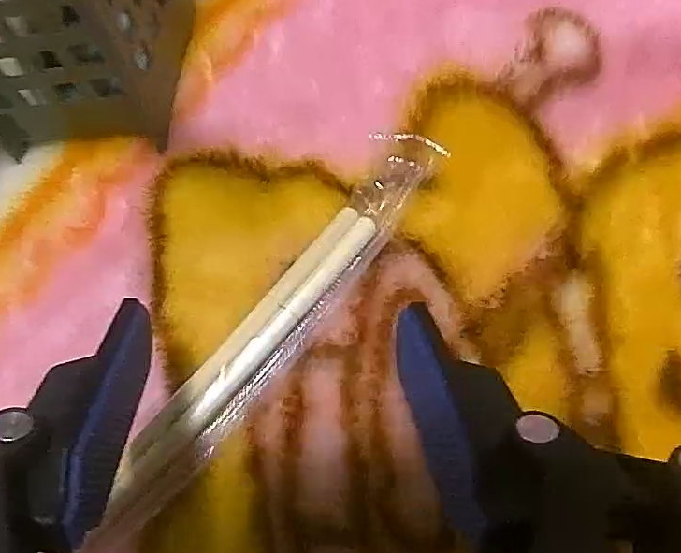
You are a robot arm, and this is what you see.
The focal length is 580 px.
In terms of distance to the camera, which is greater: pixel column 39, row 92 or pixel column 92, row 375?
pixel column 39, row 92
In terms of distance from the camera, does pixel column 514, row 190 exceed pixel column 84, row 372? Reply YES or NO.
YES.
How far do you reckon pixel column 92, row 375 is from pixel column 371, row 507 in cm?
7.0
